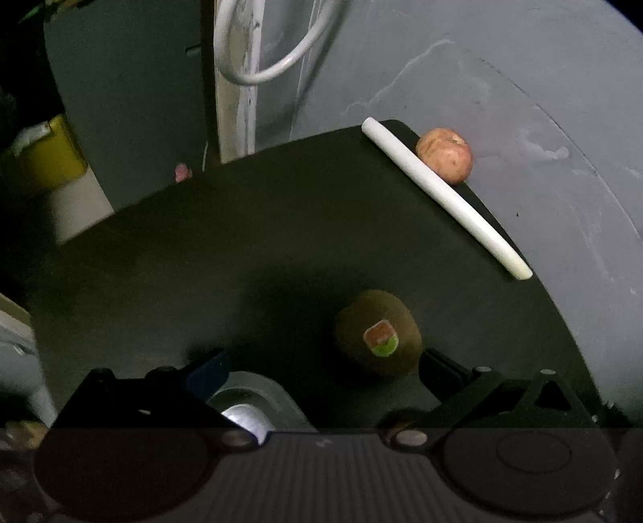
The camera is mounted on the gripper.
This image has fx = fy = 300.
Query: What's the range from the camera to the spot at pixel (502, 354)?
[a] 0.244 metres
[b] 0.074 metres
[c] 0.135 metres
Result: a
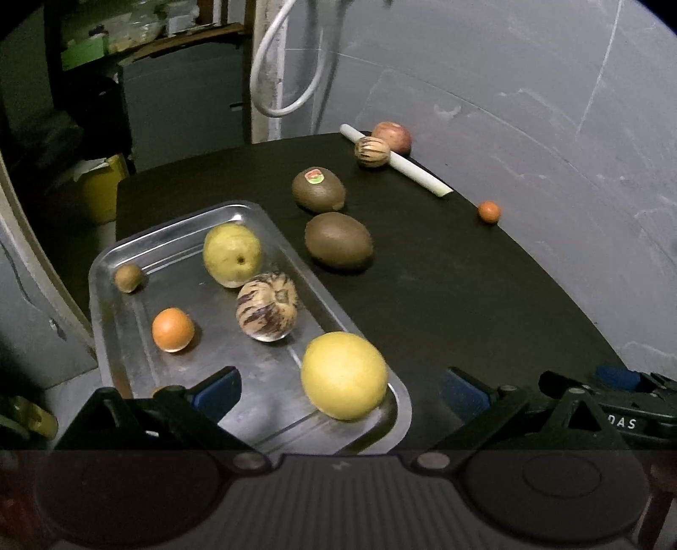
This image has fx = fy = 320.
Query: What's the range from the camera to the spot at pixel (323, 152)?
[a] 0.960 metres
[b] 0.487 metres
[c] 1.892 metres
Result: b
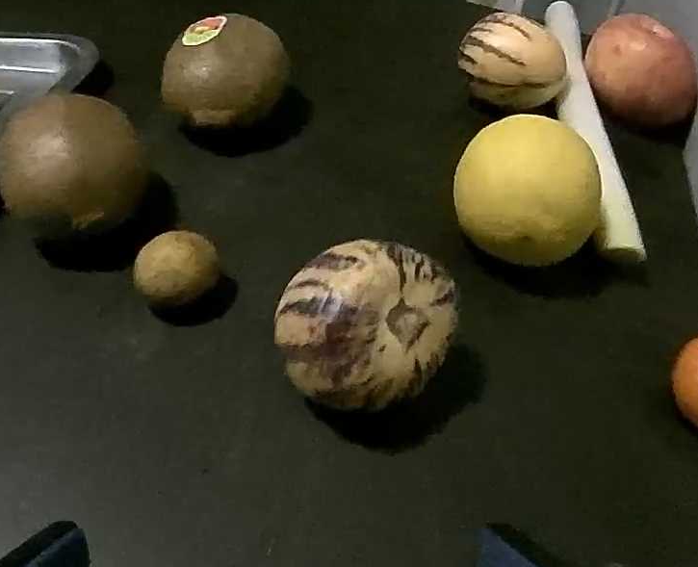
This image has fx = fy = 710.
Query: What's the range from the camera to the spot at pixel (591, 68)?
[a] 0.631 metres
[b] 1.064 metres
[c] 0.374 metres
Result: c
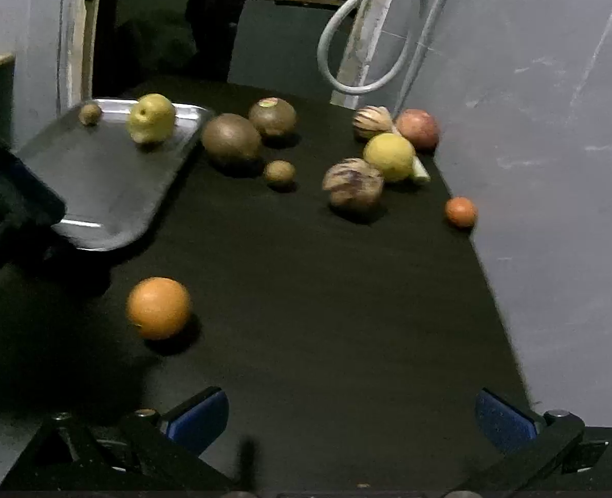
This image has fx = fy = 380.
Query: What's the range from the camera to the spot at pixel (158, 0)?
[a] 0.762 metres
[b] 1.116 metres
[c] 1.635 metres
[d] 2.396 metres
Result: c
